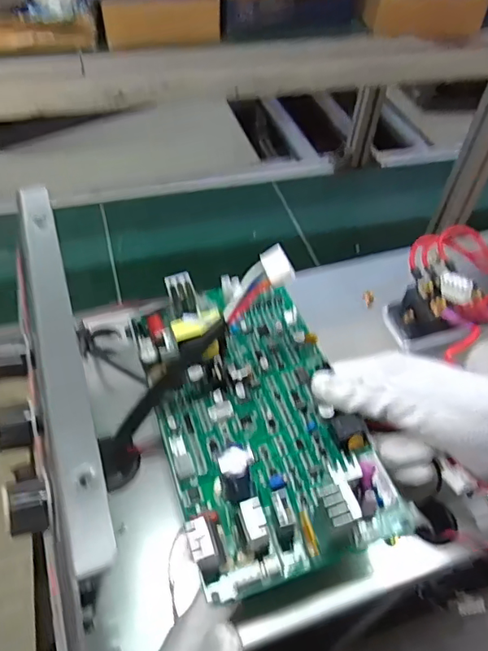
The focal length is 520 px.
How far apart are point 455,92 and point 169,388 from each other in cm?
126.9

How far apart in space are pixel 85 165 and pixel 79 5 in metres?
0.612

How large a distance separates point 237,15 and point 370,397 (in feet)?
1.707

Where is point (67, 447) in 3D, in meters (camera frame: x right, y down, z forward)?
(-0.068, 0.046, 0.198)

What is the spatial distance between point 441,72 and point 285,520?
4.354 ft

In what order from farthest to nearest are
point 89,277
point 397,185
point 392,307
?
point 397,185, point 89,277, point 392,307

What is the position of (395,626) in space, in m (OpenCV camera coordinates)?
(0.170, 0.336, 0.581)

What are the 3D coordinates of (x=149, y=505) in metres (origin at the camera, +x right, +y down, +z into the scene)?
(-0.062, 0.119, 0.342)

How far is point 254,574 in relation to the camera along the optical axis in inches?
10.66

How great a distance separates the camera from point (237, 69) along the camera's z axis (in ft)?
2.122

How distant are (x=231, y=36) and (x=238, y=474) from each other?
55.9 cm

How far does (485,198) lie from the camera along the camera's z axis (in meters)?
0.819

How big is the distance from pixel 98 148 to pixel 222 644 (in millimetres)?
1117

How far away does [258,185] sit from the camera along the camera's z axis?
3.752 ft

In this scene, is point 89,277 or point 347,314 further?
point 89,277

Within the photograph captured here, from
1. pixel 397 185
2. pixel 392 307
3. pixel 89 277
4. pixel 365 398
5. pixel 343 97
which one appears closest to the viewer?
pixel 365 398

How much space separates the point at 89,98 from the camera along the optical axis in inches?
23.75

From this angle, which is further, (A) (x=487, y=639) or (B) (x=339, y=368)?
(A) (x=487, y=639)

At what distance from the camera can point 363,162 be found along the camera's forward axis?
116.0 centimetres

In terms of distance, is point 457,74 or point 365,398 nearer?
point 365,398

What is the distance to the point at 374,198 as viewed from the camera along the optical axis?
1.206m

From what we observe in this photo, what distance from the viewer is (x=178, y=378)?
34.1cm

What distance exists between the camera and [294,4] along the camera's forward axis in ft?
2.054
